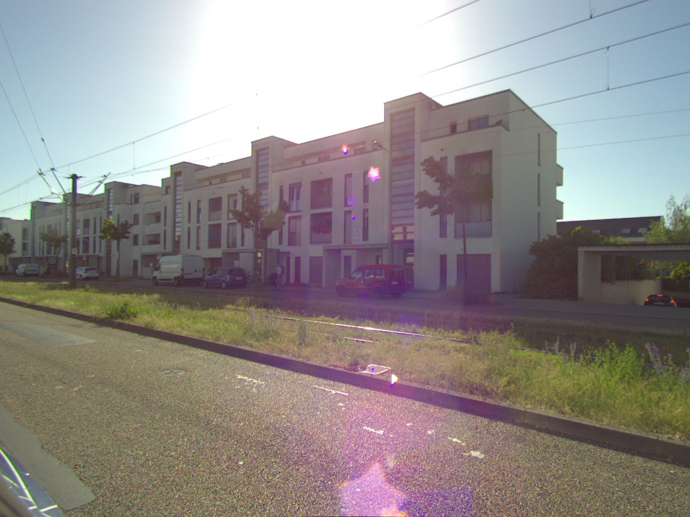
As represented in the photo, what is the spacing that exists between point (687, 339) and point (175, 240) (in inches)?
1990

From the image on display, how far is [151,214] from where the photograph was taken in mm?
58160

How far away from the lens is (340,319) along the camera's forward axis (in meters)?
12.6

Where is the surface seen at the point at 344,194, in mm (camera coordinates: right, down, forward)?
(-37, -4872, 33488)

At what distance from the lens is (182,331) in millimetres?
8566

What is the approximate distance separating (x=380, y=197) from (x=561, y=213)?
16.2m

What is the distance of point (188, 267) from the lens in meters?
34.5

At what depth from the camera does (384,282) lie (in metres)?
21.4

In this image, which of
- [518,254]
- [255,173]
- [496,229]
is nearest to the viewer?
[496,229]

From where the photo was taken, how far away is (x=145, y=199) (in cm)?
5955

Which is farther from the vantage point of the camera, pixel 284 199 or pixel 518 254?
pixel 284 199

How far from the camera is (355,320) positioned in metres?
12.5

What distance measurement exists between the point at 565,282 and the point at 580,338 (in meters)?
13.3

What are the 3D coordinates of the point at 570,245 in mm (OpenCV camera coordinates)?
(12446, -671, 23398)

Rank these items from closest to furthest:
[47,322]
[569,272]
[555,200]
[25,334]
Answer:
1. [25,334]
2. [47,322]
3. [569,272]
4. [555,200]

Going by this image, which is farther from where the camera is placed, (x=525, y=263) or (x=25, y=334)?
(x=525, y=263)

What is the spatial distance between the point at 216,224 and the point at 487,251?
29328mm

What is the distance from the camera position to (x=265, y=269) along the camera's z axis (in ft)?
114

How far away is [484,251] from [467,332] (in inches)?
673

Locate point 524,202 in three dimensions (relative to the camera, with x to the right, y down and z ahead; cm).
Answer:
(1201, -364, 2847)

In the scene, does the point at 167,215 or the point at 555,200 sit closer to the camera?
the point at 555,200

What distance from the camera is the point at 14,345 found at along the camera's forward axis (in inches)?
320

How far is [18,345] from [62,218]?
77.7 m
